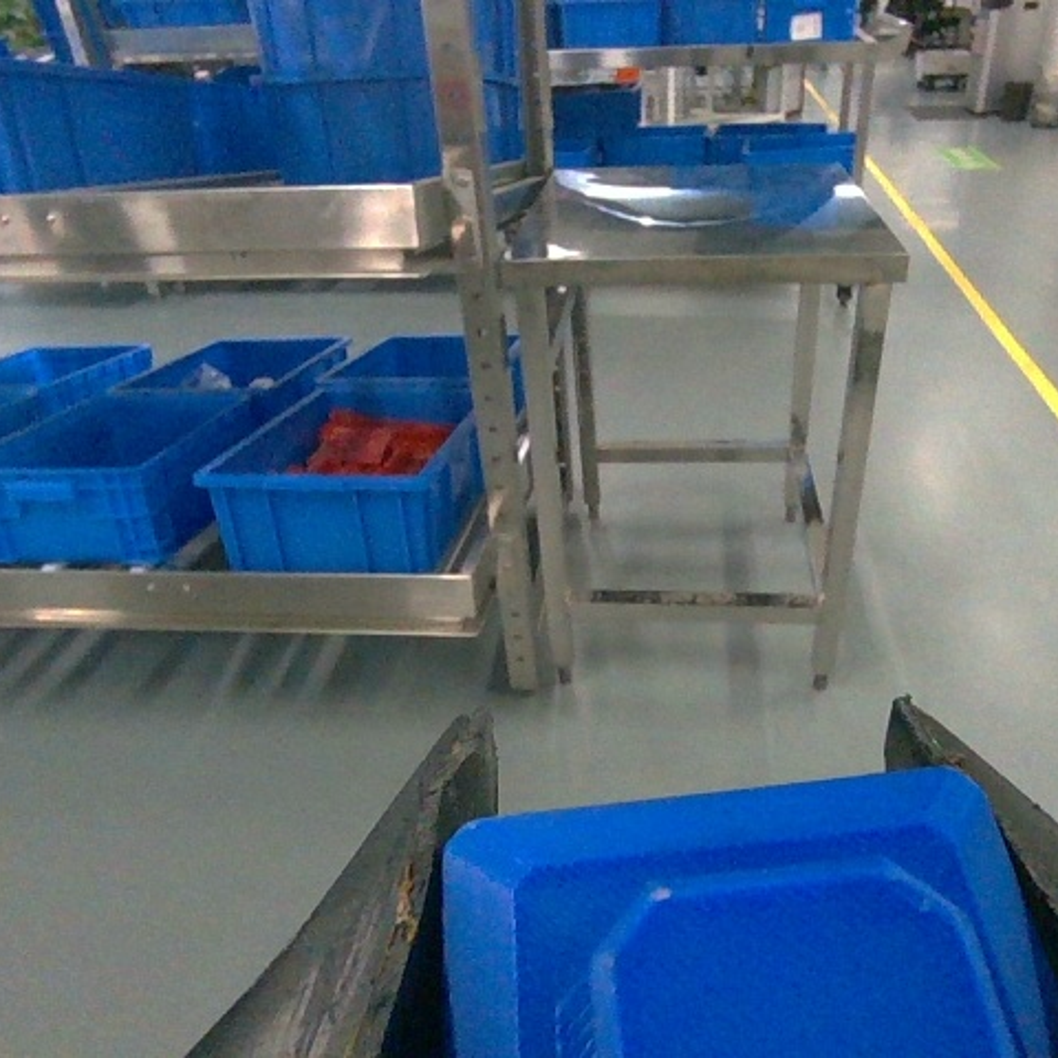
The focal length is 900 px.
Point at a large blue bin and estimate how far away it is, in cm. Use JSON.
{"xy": [843, 915], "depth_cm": 6.4}
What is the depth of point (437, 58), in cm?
103.2
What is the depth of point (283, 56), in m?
1.399
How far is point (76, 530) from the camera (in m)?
1.357
